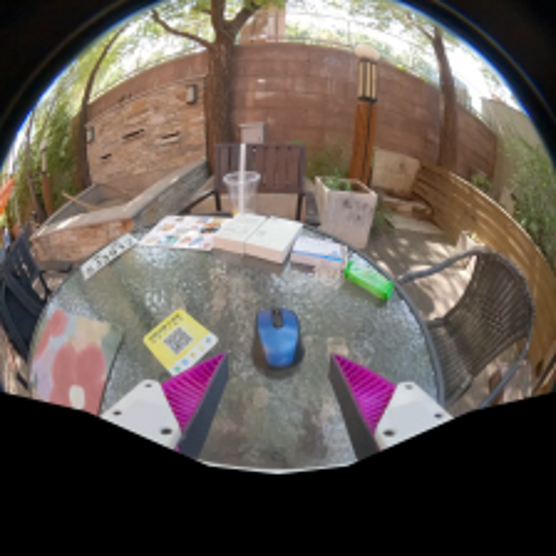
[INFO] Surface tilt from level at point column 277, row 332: 4 deg
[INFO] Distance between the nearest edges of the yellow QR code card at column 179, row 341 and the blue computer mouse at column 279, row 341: 0.051 m
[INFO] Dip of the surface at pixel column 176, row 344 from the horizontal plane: 1 deg
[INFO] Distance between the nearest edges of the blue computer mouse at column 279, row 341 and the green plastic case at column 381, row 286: 0.139 m
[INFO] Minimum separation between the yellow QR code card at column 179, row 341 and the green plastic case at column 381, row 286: 0.235 m
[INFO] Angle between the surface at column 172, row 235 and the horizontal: 1 deg
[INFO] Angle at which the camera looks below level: 41 deg
